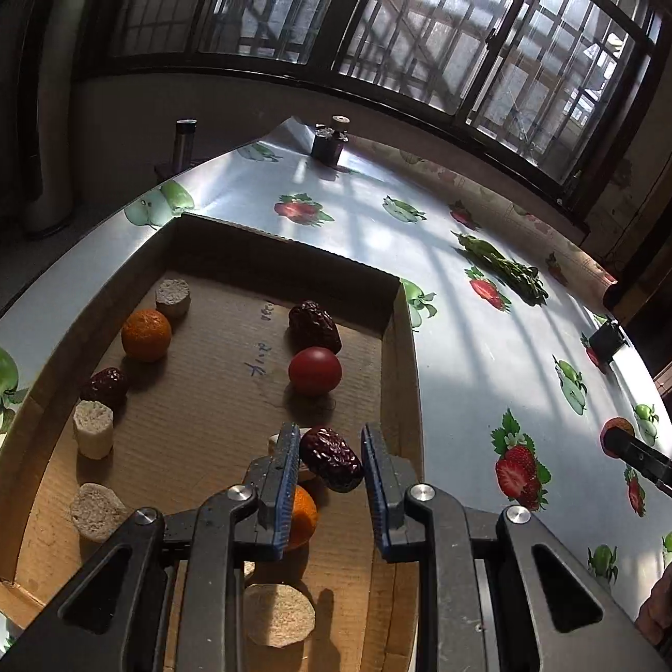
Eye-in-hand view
> What is the distance between the camera and the mandarin at (147,332) (cm)?
16 centimetres
> How wide is the tomato at (316,367), so I know how far to open the claw (cm)?
3 centimetres
> What's the distance from my viewpoint to the cardboard tray (cm)?
17 centimetres
> Straight-line distance, the tomato at (316,367) to the mandarin at (147,332) (cm)?
10 centimetres
